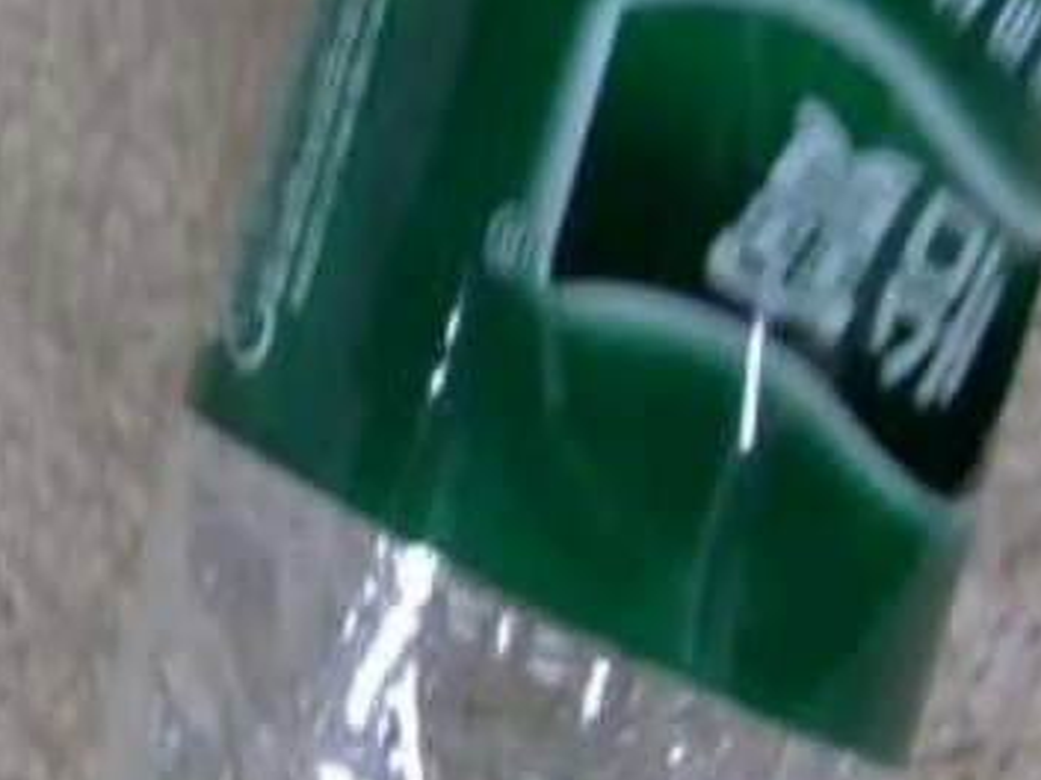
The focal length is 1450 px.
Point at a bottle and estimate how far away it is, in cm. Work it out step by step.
Pixel: (601, 379)
Edges: (262, 189), (1009, 383)
Size in pixels = √((1009 - 262)² + (383 - 189)²) = 772 px
Physical size ≈ 5.3 cm
Depth = focal length · physical size / size in pixels = 1450 · 5.3 / 772 = 10.0 cm
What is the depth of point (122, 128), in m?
0.15
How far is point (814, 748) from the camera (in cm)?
9.6
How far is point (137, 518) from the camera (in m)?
0.14
